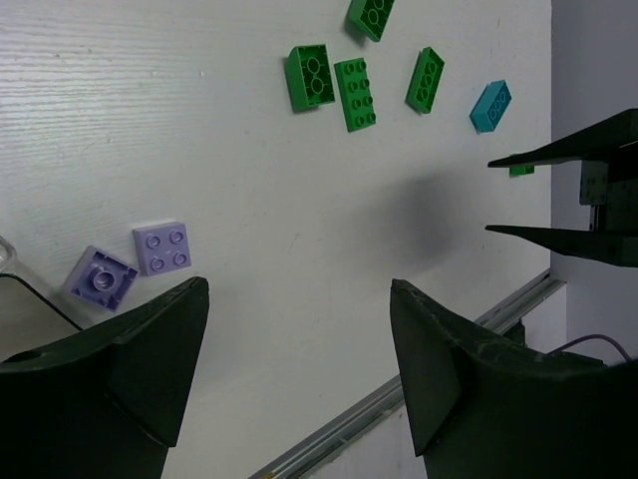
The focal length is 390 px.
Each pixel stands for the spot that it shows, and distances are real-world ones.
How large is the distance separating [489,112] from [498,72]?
8.6cm

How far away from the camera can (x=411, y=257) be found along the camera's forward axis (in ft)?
1.532

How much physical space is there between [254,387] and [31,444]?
1.014 ft

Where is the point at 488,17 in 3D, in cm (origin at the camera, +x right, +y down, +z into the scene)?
(23.3, -29.6, 50.7)

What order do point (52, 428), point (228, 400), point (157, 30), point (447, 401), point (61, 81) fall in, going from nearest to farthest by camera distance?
point (52, 428), point (447, 401), point (61, 81), point (157, 30), point (228, 400)

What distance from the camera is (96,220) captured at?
259 millimetres

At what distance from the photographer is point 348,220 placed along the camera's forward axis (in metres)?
0.398

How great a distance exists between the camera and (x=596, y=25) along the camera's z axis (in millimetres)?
619

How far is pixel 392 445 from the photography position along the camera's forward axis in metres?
0.481

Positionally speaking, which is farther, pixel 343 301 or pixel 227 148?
pixel 343 301

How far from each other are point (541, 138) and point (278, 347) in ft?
1.851

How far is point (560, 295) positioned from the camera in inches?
29.88

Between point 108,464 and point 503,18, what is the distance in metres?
0.648

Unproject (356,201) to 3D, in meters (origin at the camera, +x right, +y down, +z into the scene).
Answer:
(0.046, -0.043, 0.401)

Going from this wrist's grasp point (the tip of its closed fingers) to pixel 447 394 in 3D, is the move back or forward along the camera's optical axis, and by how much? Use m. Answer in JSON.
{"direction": "back", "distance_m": 0.064}

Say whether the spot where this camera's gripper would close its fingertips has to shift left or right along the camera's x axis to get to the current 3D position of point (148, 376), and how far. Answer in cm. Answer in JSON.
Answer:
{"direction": "left", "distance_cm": 3.5}

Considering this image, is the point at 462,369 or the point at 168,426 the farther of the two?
the point at 168,426

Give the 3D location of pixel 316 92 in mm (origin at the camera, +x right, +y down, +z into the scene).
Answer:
(4, -129, 335)

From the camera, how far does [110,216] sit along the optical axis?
0.264 meters

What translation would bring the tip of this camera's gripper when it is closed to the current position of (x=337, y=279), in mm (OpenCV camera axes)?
(32, 20, 249)

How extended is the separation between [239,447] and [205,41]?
340mm

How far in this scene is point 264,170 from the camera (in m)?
0.332

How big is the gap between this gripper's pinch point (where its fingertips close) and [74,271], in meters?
0.177

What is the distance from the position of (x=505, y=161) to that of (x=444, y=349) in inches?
12.28

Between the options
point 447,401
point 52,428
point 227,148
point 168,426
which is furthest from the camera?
point 227,148

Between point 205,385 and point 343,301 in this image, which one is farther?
point 343,301

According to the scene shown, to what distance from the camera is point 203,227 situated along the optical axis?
305mm
